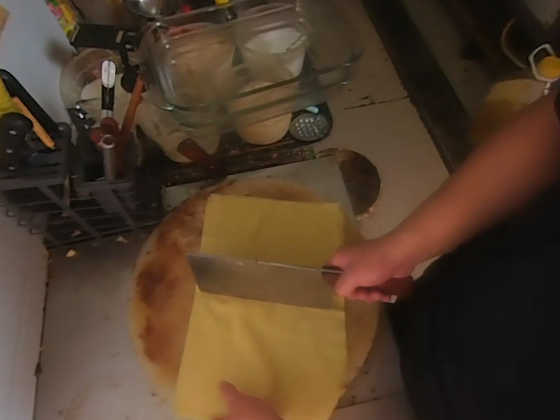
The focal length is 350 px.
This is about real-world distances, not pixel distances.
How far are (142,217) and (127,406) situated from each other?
0.314 meters

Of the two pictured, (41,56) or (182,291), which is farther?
(41,56)

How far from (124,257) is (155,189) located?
0.146m

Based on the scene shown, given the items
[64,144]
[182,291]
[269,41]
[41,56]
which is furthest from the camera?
[269,41]

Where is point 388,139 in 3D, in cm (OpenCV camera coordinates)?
(60.7, -39.1, 194.7)

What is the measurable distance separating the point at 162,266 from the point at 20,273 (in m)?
0.231

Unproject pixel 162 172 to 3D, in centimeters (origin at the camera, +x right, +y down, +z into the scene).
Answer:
(-24.8, -8.0, 73.5)

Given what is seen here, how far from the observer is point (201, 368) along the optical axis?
1.776 ft

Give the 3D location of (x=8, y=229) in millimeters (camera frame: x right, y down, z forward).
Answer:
(-449, 33, 577)

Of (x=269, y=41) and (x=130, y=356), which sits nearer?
(x=130, y=356)

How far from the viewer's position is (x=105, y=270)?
659 mm

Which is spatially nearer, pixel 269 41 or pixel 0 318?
pixel 0 318

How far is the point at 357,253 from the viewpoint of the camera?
1.532 ft

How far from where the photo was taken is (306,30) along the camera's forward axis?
2.451ft

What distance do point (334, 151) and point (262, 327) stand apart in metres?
0.949

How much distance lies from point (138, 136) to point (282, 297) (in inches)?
18.78

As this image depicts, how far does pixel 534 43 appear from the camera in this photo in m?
1.694

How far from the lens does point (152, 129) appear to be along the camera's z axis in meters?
0.737

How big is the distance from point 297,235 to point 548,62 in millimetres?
1566

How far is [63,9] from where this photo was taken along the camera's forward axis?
81.6 centimetres

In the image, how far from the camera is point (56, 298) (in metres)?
0.645

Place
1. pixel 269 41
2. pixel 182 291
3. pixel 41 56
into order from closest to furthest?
pixel 182 291, pixel 41 56, pixel 269 41

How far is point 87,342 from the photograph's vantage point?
598mm
